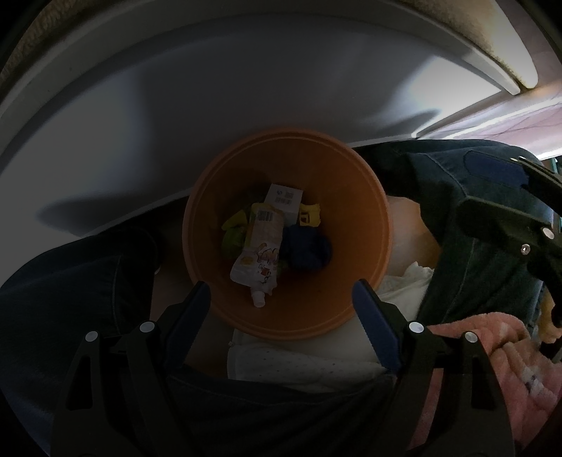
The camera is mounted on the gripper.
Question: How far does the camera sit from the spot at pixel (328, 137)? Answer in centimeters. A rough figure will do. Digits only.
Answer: 23

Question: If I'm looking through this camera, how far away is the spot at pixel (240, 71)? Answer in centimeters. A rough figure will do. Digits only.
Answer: 13

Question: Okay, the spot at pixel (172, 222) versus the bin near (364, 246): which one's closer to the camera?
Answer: bin near (364, 246)

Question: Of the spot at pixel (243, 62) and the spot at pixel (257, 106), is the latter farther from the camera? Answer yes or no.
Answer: Yes.

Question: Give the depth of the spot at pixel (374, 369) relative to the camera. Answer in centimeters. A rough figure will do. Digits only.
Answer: 19

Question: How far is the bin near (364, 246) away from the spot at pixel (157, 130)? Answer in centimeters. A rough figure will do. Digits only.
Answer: 29

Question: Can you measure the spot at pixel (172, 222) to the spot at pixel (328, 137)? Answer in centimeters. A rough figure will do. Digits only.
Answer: 36

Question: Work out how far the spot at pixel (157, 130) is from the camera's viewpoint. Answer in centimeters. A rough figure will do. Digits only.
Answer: 16

